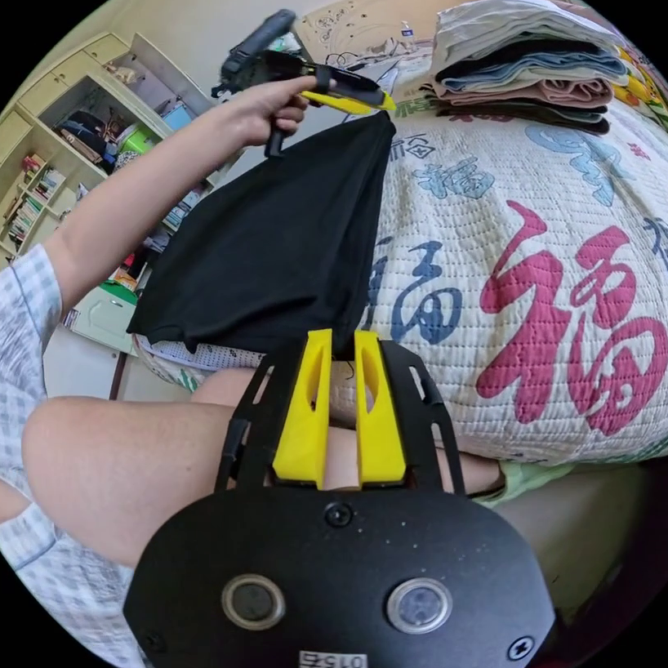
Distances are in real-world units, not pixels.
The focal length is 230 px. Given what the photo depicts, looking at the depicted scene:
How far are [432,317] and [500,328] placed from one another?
53mm

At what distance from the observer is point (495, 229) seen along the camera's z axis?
0.531ft

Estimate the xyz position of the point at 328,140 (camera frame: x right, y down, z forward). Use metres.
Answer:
(-0.011, -0.302, 0.290)

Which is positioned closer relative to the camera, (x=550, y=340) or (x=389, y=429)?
(x=389, y=429)

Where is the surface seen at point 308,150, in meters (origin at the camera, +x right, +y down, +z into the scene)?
(-0.044, -0.297, 0.307)

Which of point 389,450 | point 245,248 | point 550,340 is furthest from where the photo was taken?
point 245,248

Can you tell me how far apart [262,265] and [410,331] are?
0.183m

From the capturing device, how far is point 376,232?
0.710 ft

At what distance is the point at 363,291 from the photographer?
0.633 ft

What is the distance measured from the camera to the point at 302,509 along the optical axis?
0.045 meters

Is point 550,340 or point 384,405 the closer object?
point 384,405

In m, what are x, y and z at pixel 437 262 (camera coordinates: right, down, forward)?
(0.089, -0.062, 0.183)

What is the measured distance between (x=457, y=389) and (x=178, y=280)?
1.469 feet

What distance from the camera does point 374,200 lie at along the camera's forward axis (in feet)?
0.755

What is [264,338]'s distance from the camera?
0.232 metres

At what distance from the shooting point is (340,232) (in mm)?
211

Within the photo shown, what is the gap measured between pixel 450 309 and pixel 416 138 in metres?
0.298

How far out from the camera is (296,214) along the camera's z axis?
262mm

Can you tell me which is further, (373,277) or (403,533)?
(373,277)

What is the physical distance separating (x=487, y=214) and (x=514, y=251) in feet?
0.165

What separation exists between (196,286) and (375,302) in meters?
0.280

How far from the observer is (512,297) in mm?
139

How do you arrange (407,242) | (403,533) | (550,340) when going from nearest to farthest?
(403,533) < (550,340) < (407,242)
